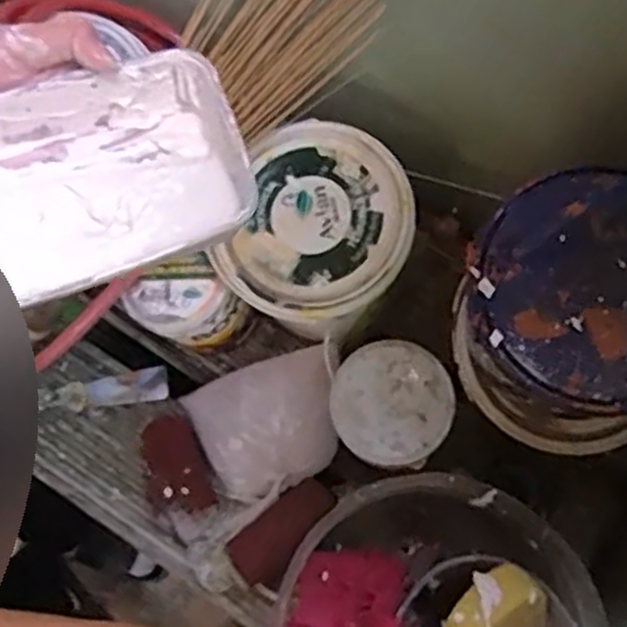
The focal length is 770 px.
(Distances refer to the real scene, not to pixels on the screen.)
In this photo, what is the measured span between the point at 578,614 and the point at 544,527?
67 mm

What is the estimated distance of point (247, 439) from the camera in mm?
726

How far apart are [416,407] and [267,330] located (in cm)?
25.6

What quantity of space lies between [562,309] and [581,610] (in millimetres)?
259

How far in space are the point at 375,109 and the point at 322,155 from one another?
0.084m

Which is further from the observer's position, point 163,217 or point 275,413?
point 275,413

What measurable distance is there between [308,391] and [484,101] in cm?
32.4

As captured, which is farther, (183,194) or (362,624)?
(362,624)

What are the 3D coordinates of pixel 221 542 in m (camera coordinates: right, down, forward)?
(-0.088, 0.220, 0.765)

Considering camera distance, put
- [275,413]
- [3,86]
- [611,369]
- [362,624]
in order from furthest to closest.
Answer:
[275,413], [362,624], [611,369], [3,86]

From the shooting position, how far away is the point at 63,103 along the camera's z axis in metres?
0.425

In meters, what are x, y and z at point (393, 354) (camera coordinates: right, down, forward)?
(0.072, 0.036, 0.685)

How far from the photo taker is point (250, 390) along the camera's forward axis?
29.79 inches

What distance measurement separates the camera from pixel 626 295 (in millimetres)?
466

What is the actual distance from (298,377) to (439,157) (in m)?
0.257

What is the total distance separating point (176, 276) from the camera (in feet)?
2.380

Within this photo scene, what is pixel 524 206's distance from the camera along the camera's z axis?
47.4 cm

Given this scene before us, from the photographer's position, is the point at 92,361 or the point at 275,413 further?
the point at 92,361

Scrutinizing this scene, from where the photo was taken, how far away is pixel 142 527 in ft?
2.690

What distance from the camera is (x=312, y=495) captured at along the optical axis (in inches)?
28.85

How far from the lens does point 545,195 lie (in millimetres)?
473

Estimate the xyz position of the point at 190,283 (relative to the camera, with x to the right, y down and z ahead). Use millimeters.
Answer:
(-114, -29, 723)

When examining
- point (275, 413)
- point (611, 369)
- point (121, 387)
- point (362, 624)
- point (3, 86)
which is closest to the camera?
point (3, 86)
